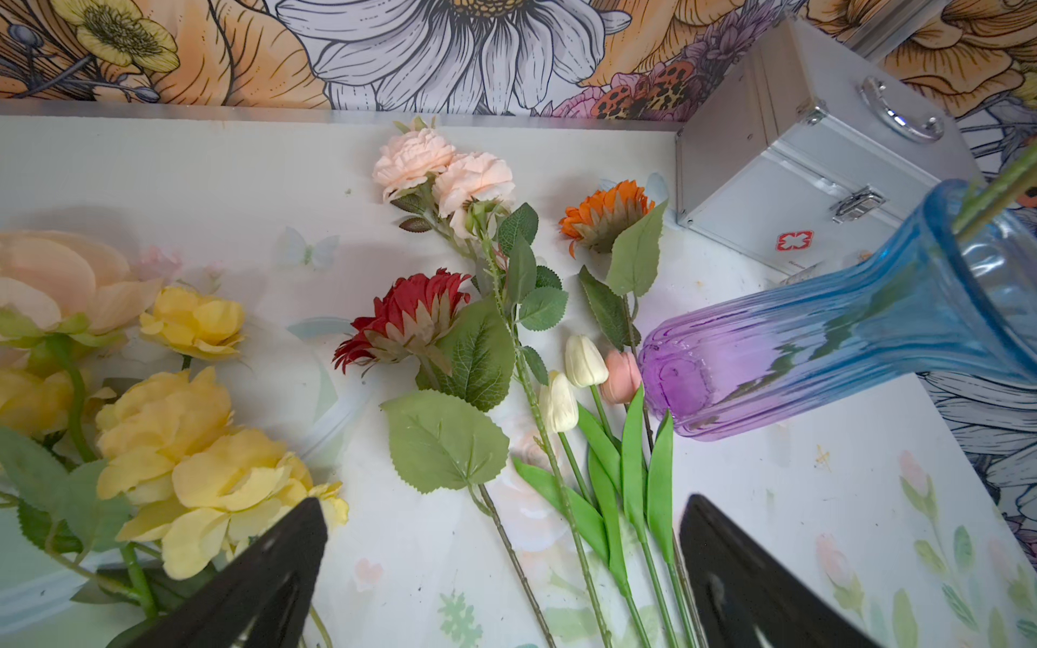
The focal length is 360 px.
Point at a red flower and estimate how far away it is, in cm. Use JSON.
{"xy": [416, 314], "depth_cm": 23.2}
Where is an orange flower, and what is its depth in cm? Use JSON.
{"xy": [592, 223], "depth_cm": 33.6}
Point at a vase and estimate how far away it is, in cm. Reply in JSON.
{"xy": [934, 306], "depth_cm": 16.3}
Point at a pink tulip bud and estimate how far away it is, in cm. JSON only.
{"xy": [621, 385], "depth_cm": 30.1}
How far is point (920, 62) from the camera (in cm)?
49.3
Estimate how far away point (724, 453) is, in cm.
34.7
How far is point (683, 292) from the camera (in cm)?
40.7
